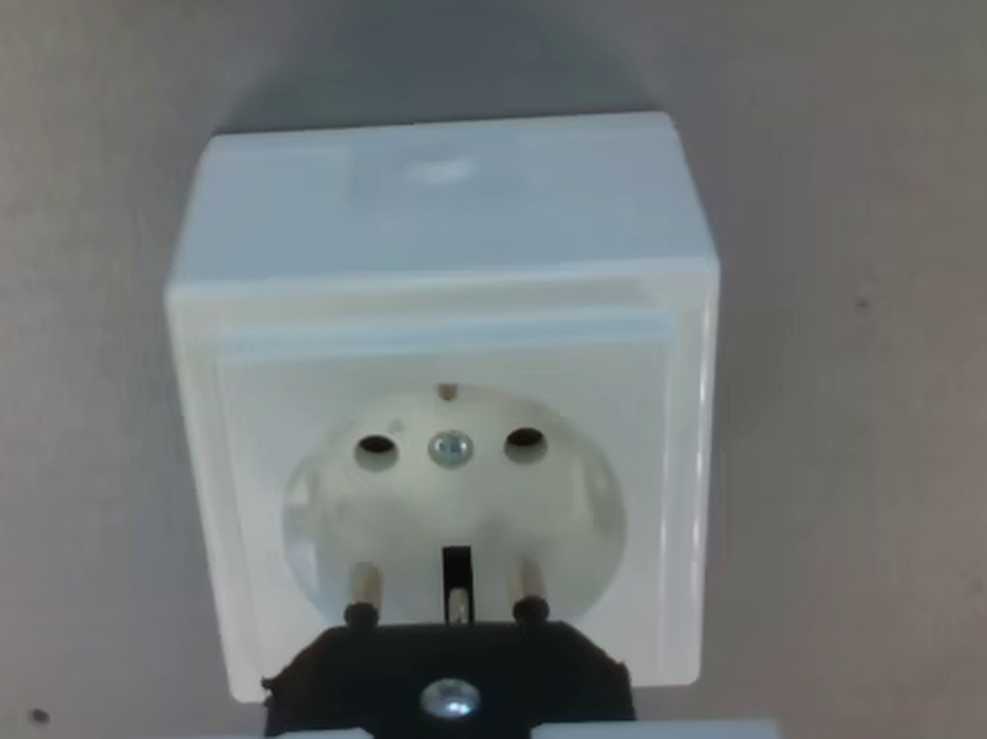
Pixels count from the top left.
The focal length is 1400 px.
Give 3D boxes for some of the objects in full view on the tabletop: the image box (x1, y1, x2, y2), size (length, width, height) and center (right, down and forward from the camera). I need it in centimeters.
white power socket: [166, 114, 719, 700], [5.9, 5.6, 5.1], [-0.6, 0.3, 18.2] cm

